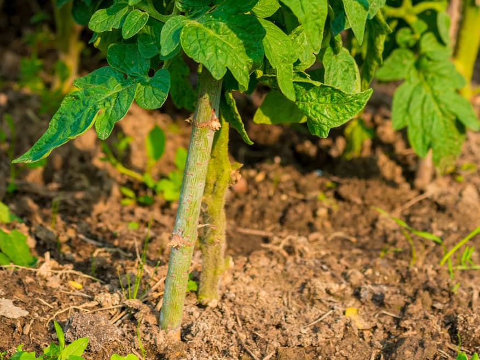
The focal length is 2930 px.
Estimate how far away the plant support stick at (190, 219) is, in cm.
259.5
